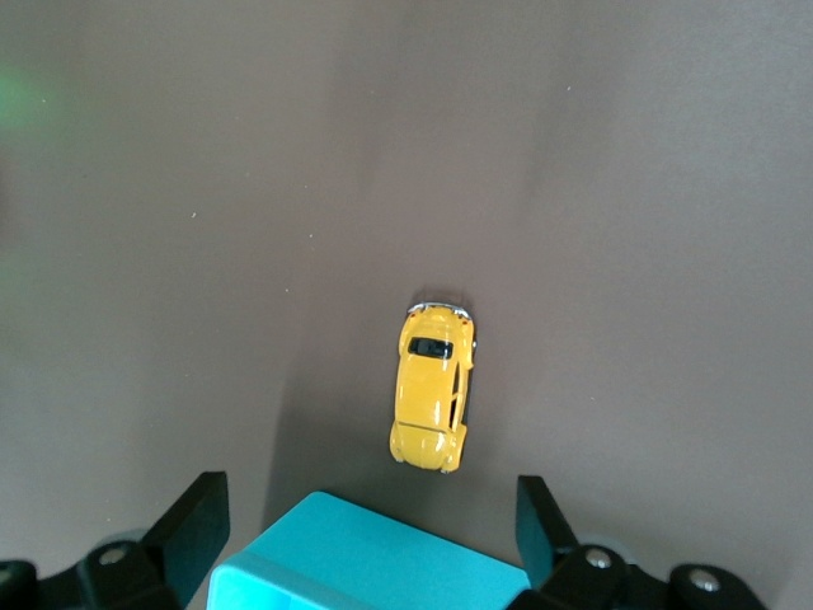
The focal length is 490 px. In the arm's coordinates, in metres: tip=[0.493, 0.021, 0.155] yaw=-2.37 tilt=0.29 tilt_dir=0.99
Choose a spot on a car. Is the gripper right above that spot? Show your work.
Car: pixel (433, 386)
Where the gripper would land: (451, 371)
Offset right in the image: about -0.010 m
Offset up in the image: about -0.009 m
Image right, in the arm's axes = (cos(yaw), sin(yaw)) = (cos(-2.37), sin(-2.37)) = (-0.717, -0.697)
Image up, in the arm's axes = (-sin(yaw), cos(yaw)) = (0.697, -0.717)
Move = offset right * image right + offset up * image up = -0.010 * (-0.717, -0.697) + (-0.009) * (0.697, -0.717) = (0.001, 0.013) m
Goal = tip + move = (0.493, 0.021) + (0.001, 0.013) = (0.494, 0.034) m
Length of the move = sqrt(0.001^2 + 0.013^2) = 0.013 m
Lined up (within 0.02 m)? 0.013 < 0.02, so yes
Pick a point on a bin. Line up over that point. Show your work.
Bin: pixel (369, 559)
Where the gripper would land: (451, 371)
Offset right in the image: about -0.045 m
Offset up in the image: about -0.114 m
Image right, in the arm's axes = (cos(yaw), sin(yaw)) = (cos(-2.37), sin(-2.37)) = (-0.717, -0.697)
Image up, in the arm's axes = (-sin(yaw), cos(yaw)) = (0.697, -0.717)
Move = offset right * image right + offset up * image up = -0.045 * (-0.717, -0.697) + (-0.114) * (0.697, -0.717) = (-0.047, 0.113) m
Goal = tip + move = (0.493, 0.021) + (-0.047, 0.113) = (0.446, 0.134) m
Length of the move = sqrt((-0.047)^2 + 0.113^2) = 0.122 m
Lined up to begin with (within 0.02 m)? 0.122 >= 0.02, so no
